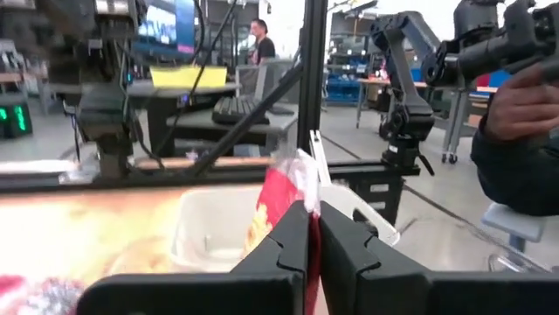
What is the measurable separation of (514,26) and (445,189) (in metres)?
2.728

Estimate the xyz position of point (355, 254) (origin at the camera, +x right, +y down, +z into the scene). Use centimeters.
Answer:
(1.7, 2.2, 6.5)

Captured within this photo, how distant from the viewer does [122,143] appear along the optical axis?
0.501 metres

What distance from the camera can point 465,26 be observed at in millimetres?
484

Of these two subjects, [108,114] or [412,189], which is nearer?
[108,114]

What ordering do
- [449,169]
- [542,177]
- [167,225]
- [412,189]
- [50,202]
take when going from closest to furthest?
[167,225]
[50,202]
[542,177]
[412,189]
[449,169]

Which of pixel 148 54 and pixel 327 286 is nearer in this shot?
pixel 327 286

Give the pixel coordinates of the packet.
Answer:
(279,197)

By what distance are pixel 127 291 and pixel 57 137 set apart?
5.132 metres

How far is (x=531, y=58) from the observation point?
0.369m

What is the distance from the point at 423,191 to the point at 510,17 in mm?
2564

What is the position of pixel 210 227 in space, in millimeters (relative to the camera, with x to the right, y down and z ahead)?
(-83, 79, 332)

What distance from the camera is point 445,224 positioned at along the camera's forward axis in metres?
2.057

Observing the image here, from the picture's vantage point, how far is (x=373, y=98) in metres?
4.980

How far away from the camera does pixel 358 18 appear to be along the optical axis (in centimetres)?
463.8

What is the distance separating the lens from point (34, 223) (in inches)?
15.12

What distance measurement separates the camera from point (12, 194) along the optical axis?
0.459 meters

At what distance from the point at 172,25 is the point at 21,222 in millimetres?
1127
